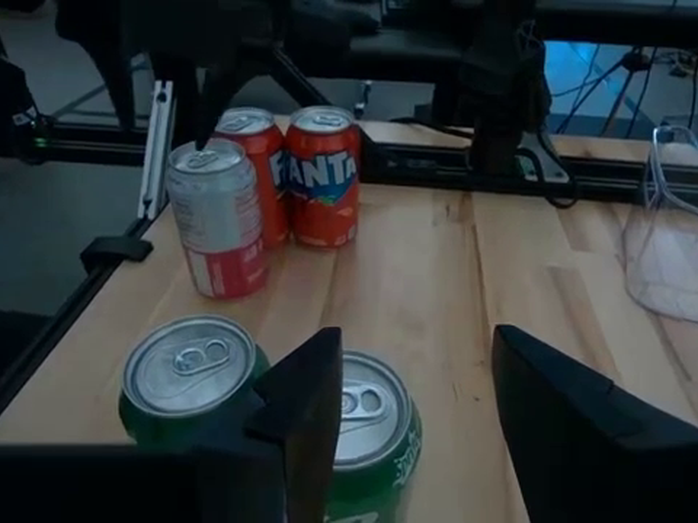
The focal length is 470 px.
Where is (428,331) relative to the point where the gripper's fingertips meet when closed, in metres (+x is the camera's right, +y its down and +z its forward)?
(0.051, 0.038, 0.275)

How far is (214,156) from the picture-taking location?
35.3 cm

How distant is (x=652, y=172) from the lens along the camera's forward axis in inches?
22.37

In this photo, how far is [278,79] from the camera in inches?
20.23

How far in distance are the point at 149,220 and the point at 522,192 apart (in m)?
0.420

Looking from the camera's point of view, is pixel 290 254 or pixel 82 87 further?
pixel 82 87

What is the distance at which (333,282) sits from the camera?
431 mm

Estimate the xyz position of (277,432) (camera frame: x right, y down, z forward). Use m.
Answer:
(-0.009, 0.022, 0.062)

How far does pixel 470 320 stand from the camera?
0.393m

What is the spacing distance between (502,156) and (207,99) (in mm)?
359

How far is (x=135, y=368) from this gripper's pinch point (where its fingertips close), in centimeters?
14.0

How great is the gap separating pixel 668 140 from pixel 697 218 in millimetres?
214

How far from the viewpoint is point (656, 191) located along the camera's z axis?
1.787ft

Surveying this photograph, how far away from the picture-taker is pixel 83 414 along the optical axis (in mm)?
323

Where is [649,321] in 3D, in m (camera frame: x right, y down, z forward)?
(0.255, 0.051, 0.391)

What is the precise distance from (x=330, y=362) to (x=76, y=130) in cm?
68.0

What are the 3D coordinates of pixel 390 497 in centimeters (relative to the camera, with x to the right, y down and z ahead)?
(1.6, 9.0, 17.9)

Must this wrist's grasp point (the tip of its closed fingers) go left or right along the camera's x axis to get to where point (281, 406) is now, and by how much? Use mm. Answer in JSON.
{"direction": "left", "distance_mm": 23}

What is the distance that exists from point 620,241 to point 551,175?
0.372 feet

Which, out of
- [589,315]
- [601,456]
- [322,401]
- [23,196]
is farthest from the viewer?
[23,196]

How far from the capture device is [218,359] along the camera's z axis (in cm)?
20.4

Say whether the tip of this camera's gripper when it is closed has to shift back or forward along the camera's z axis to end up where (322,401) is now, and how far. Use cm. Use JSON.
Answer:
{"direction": "back", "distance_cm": 2.5}

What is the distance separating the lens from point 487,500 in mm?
277

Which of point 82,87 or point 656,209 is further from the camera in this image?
point 82,87

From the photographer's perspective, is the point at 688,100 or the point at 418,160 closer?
the point at 418,160

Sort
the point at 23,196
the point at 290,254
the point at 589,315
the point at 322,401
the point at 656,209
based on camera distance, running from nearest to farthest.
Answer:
the point at 322,401 < the point at 589,315 < the point at 290,254 < the point at 656,209 < the point at 23,196

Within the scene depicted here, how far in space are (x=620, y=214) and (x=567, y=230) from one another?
3.13 inches
